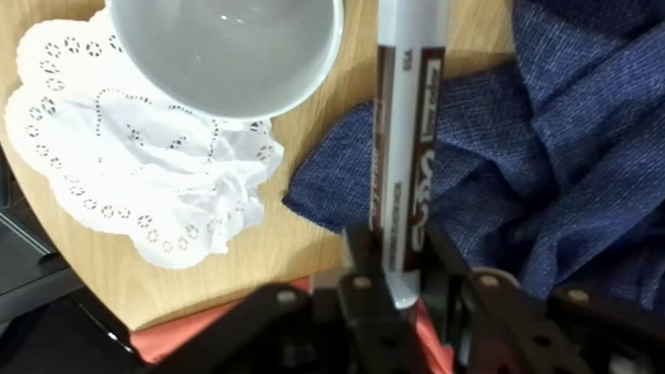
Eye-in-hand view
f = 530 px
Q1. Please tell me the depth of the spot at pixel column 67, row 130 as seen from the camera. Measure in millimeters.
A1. It's about 428 mm away.

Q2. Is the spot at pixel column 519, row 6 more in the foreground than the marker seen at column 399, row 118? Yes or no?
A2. no

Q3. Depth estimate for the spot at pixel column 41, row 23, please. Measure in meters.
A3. About 0.365 m.

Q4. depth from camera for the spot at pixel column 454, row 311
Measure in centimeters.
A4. It's 13.2 cm away.

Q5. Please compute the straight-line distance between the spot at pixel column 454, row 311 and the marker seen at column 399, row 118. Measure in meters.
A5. Around 0.051 m.

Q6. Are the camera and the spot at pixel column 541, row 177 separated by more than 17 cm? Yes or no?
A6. yes

